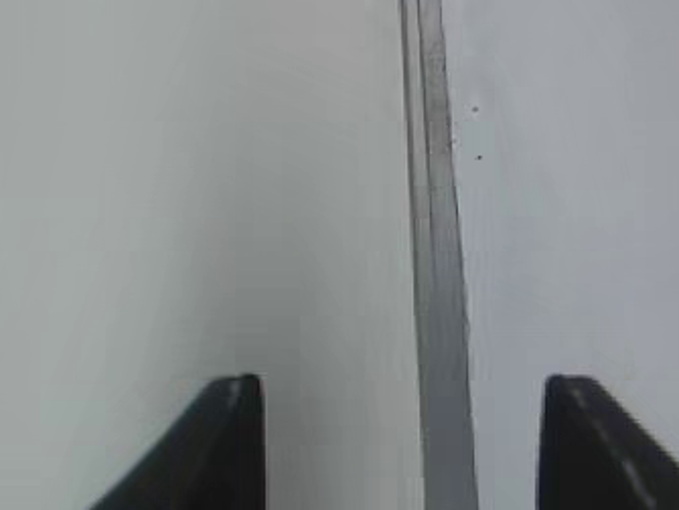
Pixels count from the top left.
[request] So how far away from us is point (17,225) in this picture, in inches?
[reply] 16.6
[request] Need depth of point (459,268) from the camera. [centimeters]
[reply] 39.6
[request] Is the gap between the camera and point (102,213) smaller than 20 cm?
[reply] nope
